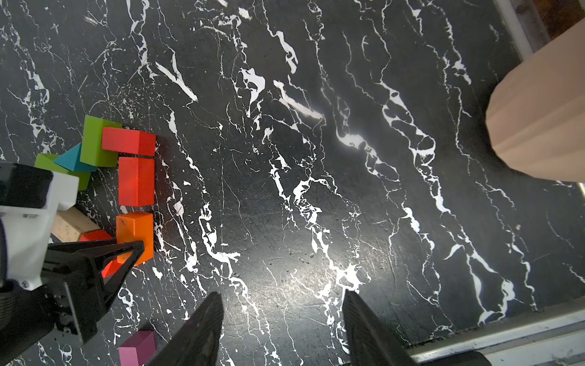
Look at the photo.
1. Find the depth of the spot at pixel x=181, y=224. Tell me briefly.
In this image, the depth of the spot at pixel x=181, y=224 is roughly 28.6 centimeters.
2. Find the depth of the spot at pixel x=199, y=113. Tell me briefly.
In this image, the depth of the spot at pixel x=199, y=113 is roughly 27.4 centimeters.
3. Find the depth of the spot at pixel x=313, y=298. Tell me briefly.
In this image, the depth of the spot at pixel x=313, y=298 is roughly 25.7 centimeters.
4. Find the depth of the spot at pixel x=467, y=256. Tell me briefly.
In this image, the depth of the spot at pixel x=467, y=256 is roughly 22.3 centimeters.
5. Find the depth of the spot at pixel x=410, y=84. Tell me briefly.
In this image, the depth of the spot at pixel x=410, y=84 is roughly 22.5 centimeters.
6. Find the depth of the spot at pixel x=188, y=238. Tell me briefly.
In this image, the depth of the spot at pixel x=188, y=238 is roughly 28.5 centimeters.
